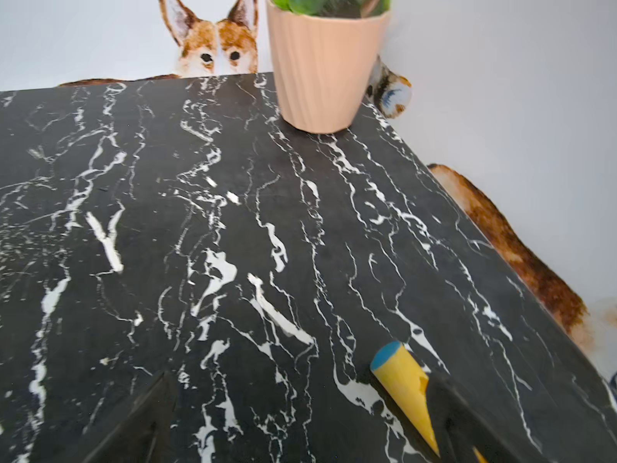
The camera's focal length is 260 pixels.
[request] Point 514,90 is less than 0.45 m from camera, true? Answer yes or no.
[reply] Yes
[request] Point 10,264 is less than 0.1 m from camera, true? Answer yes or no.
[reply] No
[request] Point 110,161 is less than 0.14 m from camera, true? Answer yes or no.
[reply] No
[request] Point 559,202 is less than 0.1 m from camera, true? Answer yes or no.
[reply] No
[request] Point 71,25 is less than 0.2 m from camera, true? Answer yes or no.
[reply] No
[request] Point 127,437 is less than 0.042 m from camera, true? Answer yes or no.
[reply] No
